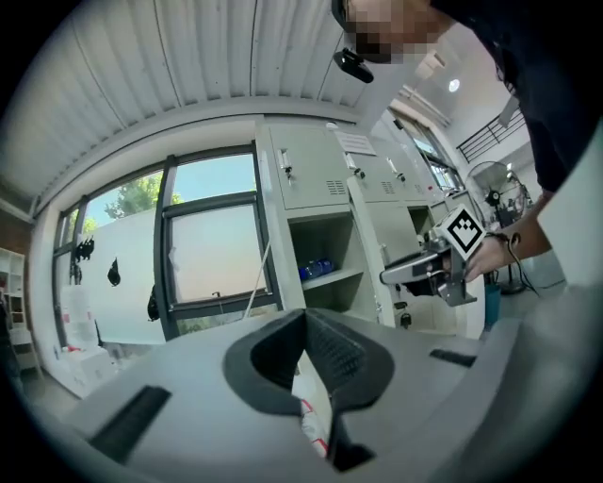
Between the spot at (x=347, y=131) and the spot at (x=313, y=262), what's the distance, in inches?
Roughly 27.5 in in a straight line.

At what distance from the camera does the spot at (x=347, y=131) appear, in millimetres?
About 628 mm from the camera.

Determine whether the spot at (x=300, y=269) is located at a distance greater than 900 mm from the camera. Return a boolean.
False

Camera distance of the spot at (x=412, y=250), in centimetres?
I'd say 53.0 cm.

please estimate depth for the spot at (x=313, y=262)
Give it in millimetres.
Roughly 577 mm from the viewpoint.

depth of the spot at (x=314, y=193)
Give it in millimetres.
About 479 mm from the camera.

